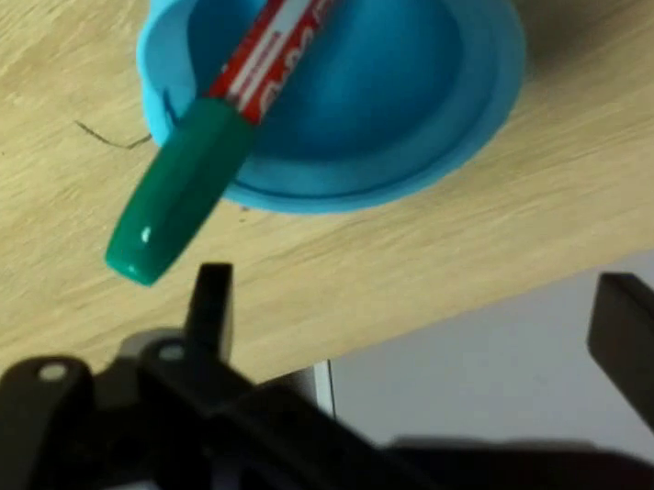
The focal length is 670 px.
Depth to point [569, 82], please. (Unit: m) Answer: around 0.274 m
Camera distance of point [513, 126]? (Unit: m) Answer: around 0.292 m
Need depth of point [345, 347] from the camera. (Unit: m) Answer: around 0.452 m
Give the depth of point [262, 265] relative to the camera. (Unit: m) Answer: around 0.365 m
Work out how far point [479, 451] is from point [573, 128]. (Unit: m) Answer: around 0.230 m
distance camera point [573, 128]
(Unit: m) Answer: around 0.297 m
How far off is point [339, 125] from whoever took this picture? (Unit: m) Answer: around 0.205 m
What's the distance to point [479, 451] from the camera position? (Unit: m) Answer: around 0.098 m
